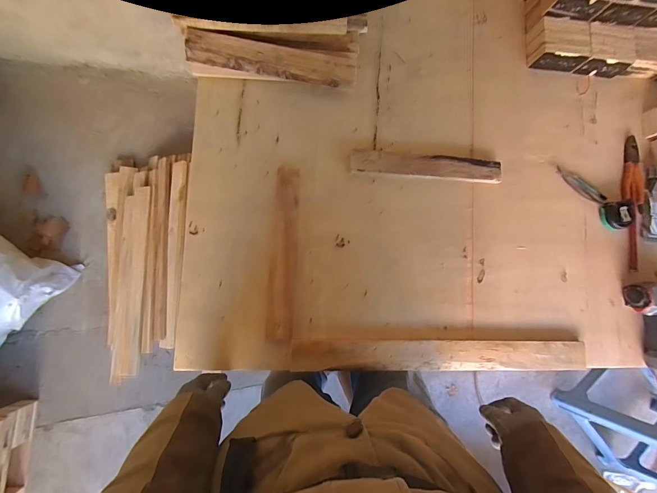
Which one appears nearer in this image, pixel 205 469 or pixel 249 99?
pixel 205 469

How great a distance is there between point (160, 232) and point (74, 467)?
2.818 ft

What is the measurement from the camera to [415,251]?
69.6 cm

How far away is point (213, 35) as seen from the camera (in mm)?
626

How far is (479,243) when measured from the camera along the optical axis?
713 mm

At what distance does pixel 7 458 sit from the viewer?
3.218 ft

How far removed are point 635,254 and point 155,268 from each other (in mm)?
1364

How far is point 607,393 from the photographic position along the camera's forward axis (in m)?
1.285

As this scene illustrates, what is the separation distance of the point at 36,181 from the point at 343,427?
1.435m

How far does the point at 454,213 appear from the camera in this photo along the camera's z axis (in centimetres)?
71.0

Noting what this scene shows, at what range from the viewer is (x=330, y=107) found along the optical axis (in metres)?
0.688

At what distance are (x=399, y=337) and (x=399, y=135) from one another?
0.449 metres

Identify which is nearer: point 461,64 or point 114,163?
point 461,64

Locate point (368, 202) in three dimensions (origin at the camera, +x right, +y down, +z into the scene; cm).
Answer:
(8.8, -9.6, 68.9)

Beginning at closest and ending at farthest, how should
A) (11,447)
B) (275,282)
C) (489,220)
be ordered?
(275,282) < (489,220) < (11,447)

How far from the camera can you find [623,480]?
125.8 centimetres

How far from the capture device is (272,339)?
61.0cm

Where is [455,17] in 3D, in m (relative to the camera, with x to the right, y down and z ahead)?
(0.305, -0.549, 0.753)

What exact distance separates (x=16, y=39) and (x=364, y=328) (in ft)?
4.918

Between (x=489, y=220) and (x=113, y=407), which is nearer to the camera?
(x=489, y=220)

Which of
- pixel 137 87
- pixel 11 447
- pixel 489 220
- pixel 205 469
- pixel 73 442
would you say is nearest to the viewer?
pixel 205 469

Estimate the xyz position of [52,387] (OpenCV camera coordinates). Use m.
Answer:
(-0.979, 0.499, 1.112)

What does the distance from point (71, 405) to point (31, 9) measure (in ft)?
4.350
